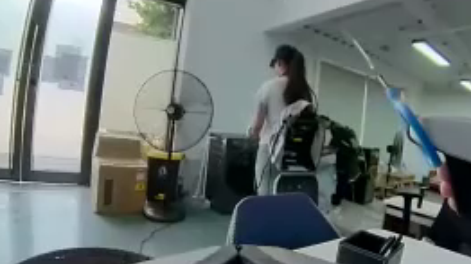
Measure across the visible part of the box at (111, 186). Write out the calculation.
True size ≈ 53.5 cm
Endpoints: (92, 186), (146, 186)
Size in pixels = 146 - 92 = 54 px
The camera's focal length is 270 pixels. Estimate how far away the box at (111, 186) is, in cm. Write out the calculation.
Depth = focal length × true size / size in pixels = 270 × 53.5 / 54 = 267.5 cm
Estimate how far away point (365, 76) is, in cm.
548.0
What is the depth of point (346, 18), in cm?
371.5
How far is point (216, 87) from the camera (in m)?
3.71
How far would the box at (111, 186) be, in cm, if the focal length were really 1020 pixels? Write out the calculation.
Depth = focal length × true size / size in pixels = 1020 × 53.5 / 54 = 1010.6 cm
